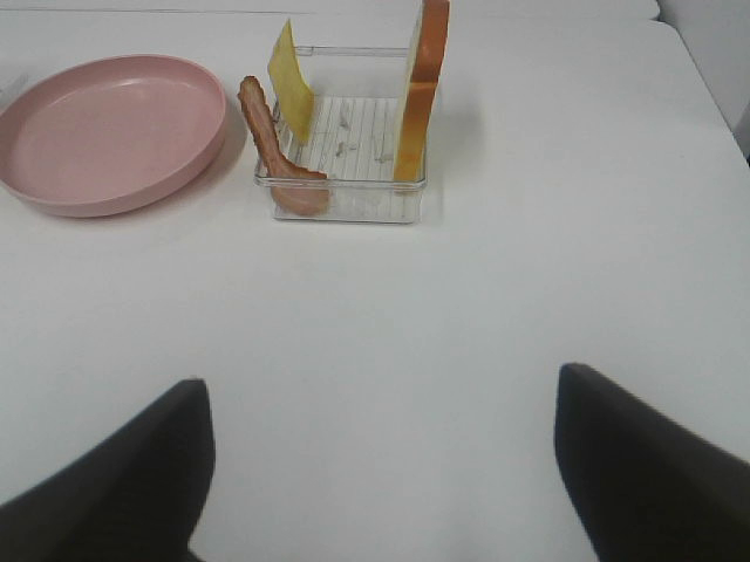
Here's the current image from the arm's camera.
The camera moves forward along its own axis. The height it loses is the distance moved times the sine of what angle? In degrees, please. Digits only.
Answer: 52
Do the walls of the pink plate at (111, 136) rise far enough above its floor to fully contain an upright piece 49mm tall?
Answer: no
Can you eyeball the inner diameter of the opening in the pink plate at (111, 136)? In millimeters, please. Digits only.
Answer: 195
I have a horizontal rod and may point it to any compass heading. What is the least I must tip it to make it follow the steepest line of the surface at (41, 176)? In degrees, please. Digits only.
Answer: 5
